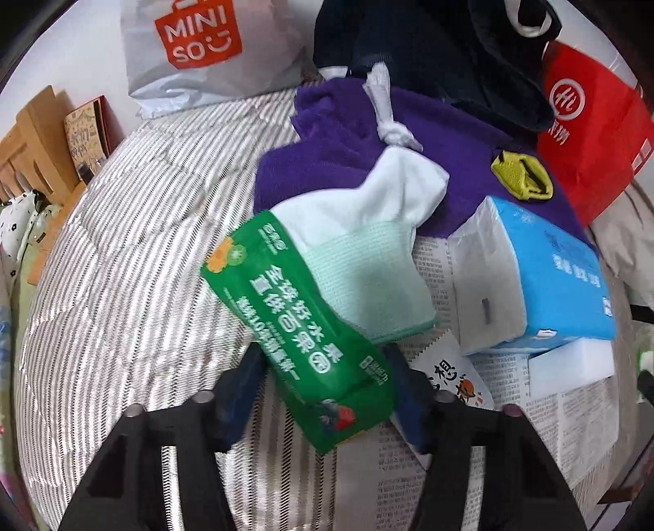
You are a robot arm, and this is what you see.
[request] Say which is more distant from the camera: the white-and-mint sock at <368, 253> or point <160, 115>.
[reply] point <160, 115>
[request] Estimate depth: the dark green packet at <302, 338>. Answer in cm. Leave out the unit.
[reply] 10.4
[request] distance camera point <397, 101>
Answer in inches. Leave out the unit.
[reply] 9.2
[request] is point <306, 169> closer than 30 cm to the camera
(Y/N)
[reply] Y
